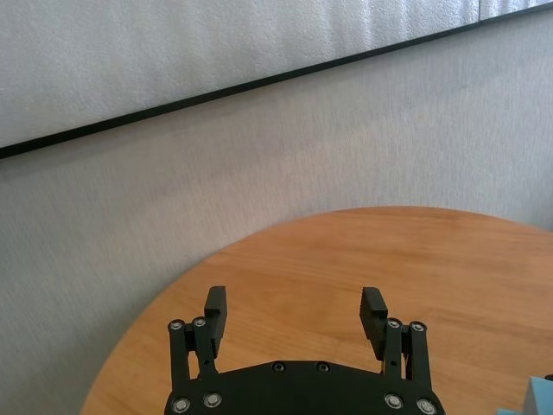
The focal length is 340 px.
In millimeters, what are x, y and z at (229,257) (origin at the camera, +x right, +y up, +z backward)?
(-70, -75, -552)

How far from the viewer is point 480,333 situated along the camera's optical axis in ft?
1.062

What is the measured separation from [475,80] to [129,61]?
2.522 feet

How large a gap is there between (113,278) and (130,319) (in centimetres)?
7.9

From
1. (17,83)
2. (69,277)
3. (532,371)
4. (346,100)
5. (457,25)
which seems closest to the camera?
(532,371)

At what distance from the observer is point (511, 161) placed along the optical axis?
0.978m

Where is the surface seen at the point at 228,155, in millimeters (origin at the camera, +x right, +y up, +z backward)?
(-70, 89, -543)

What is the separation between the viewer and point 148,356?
39.0 centimetres

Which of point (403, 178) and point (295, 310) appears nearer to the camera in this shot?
point (295, 310)

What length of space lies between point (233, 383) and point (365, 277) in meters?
0.355

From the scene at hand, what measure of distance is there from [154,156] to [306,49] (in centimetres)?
28.9

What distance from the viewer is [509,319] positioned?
0.331m

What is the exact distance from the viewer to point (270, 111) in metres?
0.558

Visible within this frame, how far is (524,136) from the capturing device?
0.975 meters

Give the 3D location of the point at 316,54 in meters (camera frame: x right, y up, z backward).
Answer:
(0.071, 0.253, -0.543)

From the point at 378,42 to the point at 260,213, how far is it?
0.368 metres

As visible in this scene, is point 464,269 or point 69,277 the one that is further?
point 69,277

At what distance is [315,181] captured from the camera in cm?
64.5

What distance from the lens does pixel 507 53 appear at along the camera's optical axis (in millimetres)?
825

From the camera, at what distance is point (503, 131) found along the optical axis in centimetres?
91.2

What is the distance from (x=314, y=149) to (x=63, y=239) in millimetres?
425

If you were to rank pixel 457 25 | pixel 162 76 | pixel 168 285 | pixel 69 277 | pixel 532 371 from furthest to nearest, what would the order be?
1. pixel 457 25
2. pixel 168 285
3. pixel 69 277
4. pixel 162 76
5. pixel 532 371
